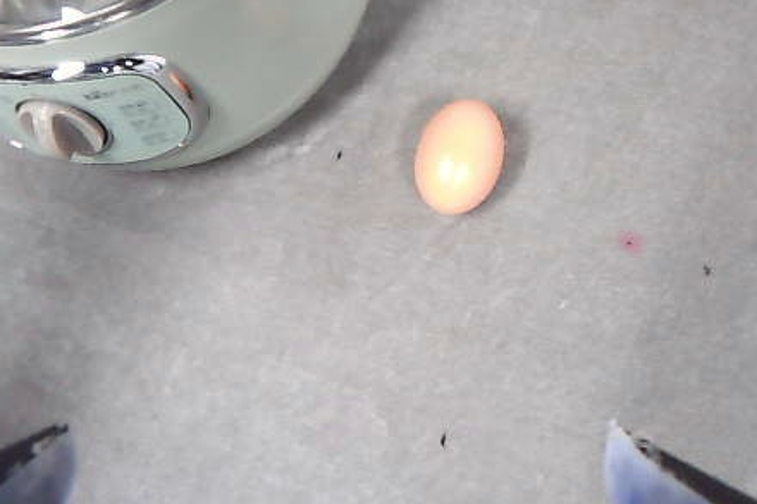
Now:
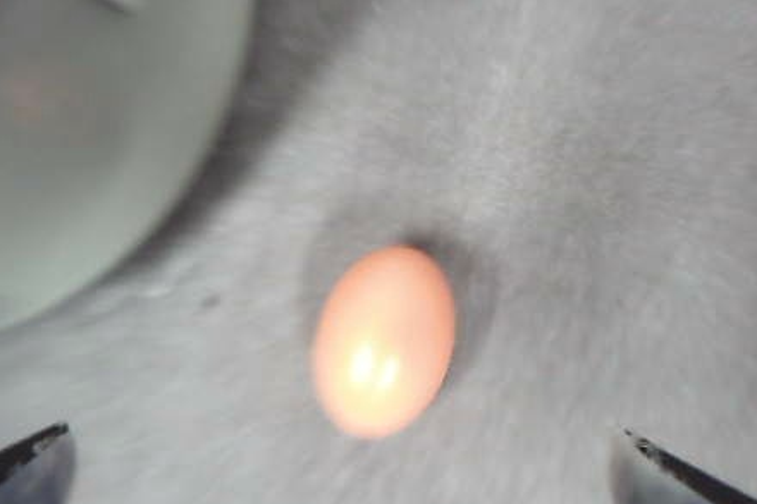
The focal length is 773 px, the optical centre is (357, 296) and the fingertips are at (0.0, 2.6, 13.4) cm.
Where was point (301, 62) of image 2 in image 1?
[401, 11]
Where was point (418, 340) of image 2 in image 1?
[481, 155]
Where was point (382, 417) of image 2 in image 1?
[456, 200]
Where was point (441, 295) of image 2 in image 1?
[496, 131]
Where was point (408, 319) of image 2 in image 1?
[475, 141]
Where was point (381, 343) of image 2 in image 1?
[457, 154]
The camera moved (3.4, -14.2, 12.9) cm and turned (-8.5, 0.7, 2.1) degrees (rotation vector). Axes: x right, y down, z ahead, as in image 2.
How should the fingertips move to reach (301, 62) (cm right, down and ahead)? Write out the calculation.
In image 1: (401, 11)
Lens distortion: small
With the camera's turn undone = (401, 11) rotated by (8.5, -0.7, -2.1) degrees = (381, -129)
Disparity in y = -129 − 62 = -191 px
Pixels from centre = -129 − 296 = -425 px
Depth = (focal length × move down − pixels from centre × move ahead) ÷ disparity = (773 × (-14.2) − (-425) × 12.9) ÷ (-191) = (-10976.6 − (-5482.5)) ÷ (-191) = -5494.1 ÷ (-191) = 28.8 cm
Right of the camera = (x − centre x) × depth ÷ focal length = (301 − 357) × 28.8 ÷ 773 = -2.1 cm
Down from the camera = (y − centre y) × depth ÷ focal length = (62 − 296) × 28.8 ÷ 773 = -8.7 cm
From the fingertips = (right, down, depth) − fingertips = (-2.1, -8.7, 28.8) − (0.0, 2.6, 13.4) = (-2.1, -11.3, 15.4) cm
Would closing now pinch that exact spot? no
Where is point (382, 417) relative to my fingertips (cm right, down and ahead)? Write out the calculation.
In image 1: (456, 200)
Lens distortion: small
With the camera's turn undone = (456, 200) rotated by (8.5, -0.7, -2.1) degrees = (443, 77)
Disparity in y = 77 − 417 = -340 px
Pixels from centre = 77 − 296 = -219 px
Depth = (focal length × move down − pixels from centre × move ahead) ÷ disparity = (773 × (-14.2) − (-219) × 12.9) ÷ (-340) = (-10976.6 − (-2825.1)) ÷ (-340) = -8151.5 ÷ (-340) = 24.0 cm
Right of the camera = (x − centre x) × depth ÷ focal length = (382 − 357) × 24.0 ÷ 773 = 0.8 cm
Down from the camera = (y − centre y) × depth ÷ focal length = (417 − 296) × 24.0 ÷ 773 = 3.8 cm
From the fingertips = (right, down, depth) − fingertips = (0.8, 3.8, 24.0) − (0.0, 2.6, 13.4) = (0.8, 1.2, 10.6) cm
Would closing now pinch that exact spot? no
